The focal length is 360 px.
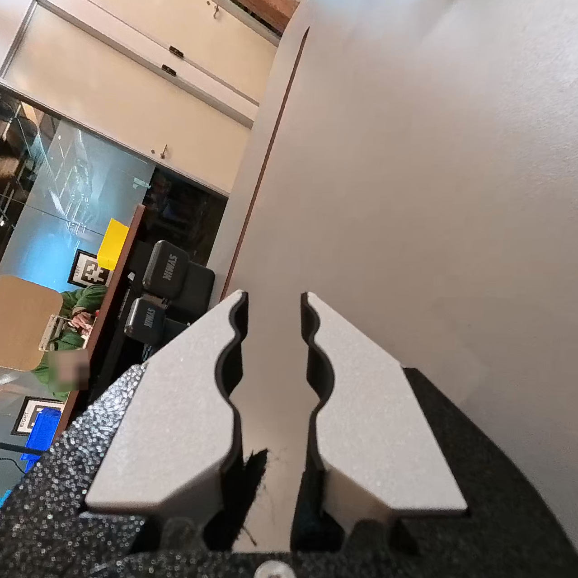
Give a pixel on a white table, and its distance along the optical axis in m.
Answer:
[495,179], 0.147 m

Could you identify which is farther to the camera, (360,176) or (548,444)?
(360,176)

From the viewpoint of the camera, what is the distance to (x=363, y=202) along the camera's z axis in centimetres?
22.8

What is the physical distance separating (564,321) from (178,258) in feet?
1.44

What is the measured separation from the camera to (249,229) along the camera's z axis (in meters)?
0.44

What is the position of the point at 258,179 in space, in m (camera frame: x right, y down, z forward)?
(-0.043, -0.139, 0.497)

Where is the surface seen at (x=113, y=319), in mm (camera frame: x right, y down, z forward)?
(-801, 149, 1597)

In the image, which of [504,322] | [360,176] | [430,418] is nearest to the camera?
[430,418]

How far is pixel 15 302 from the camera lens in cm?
134.7

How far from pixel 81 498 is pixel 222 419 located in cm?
2.9

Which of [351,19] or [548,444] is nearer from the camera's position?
[548,444]

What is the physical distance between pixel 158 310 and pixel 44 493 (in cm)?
45.5

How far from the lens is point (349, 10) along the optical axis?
0.40m

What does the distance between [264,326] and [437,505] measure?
23.5 cm

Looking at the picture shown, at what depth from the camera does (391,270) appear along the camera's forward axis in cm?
17.8

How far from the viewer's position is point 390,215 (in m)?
0.20

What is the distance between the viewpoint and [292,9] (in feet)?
10.79

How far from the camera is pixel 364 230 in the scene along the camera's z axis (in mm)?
215
